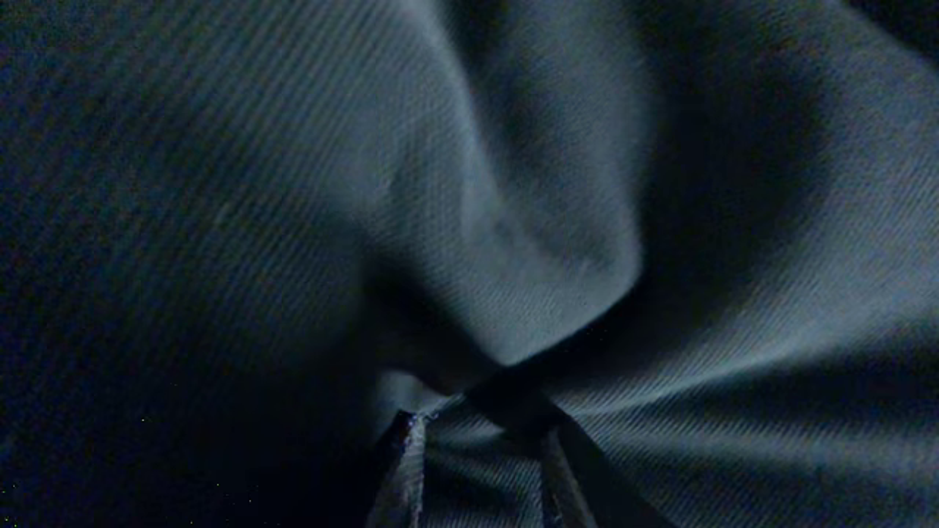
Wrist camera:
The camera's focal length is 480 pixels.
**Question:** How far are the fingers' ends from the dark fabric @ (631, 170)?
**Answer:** 6.2cm

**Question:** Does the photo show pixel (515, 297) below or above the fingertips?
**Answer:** above

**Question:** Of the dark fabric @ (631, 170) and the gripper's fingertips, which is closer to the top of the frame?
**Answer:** the dark fabric @ (631, 170)

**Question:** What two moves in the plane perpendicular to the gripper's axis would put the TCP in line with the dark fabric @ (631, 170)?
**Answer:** 3.3cm right, 4.7cm up

